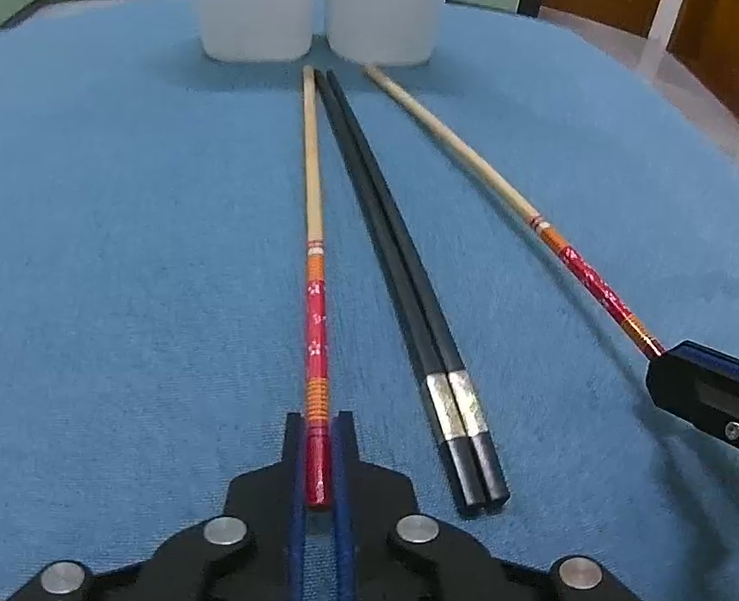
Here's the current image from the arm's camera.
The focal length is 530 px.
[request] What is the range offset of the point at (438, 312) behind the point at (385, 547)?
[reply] 0.09 m
